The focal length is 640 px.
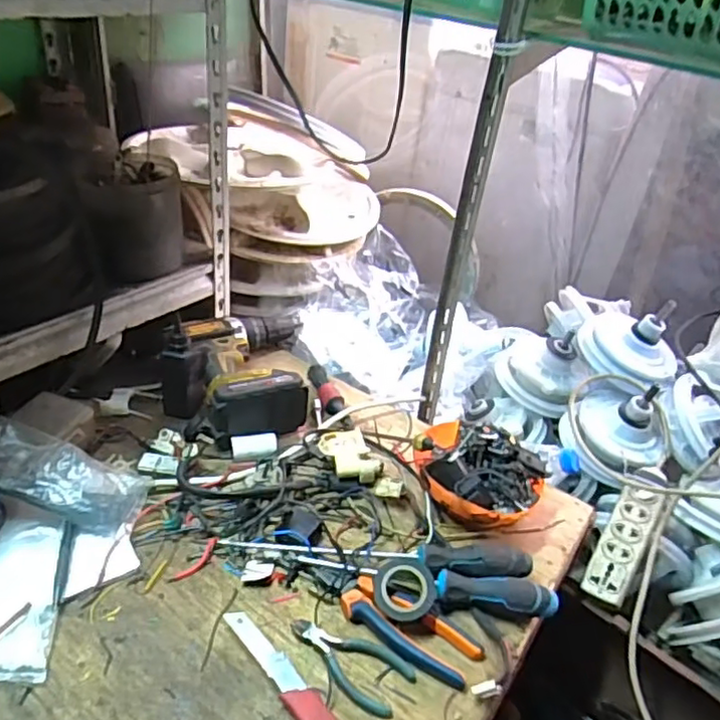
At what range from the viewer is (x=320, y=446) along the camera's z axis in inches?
29.31

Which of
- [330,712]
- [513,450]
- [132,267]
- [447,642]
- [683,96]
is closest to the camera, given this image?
[330,712]

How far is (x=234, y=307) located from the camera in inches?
43.67

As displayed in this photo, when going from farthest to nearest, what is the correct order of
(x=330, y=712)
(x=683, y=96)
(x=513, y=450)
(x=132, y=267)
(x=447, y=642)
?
1. (x=683, y=96)
2. (x=132, y=267)
3. (x=513, y=450)
4. (x=447, y=642)
5. (x=330, y=712)

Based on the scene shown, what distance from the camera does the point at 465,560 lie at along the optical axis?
631mm

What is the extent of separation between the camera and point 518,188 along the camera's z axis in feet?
4.21

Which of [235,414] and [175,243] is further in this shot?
[175,243]

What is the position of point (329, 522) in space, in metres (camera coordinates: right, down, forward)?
(-0.033, 0.175, 0.690)

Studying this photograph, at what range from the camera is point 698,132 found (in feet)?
3.49

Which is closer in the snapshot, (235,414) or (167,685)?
(167,685)

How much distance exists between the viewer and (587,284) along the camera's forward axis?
125.1 cm

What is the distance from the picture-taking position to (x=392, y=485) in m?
0.72

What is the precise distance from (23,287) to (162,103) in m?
0.57

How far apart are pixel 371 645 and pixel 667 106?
101.5cm

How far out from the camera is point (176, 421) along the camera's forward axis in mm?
803

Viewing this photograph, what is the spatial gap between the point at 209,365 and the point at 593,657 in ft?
1.98

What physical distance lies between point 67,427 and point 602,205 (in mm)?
995

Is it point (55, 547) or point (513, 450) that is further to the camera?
point (513, 450)

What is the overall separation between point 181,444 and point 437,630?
1.127 feet

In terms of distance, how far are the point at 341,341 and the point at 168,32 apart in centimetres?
73.6

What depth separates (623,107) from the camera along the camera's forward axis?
3.883 ft

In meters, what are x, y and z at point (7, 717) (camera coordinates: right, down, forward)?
(-0.277, 0.281, 0.504)

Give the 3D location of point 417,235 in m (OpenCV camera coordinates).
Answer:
(0.135, -0.291, 1.501)
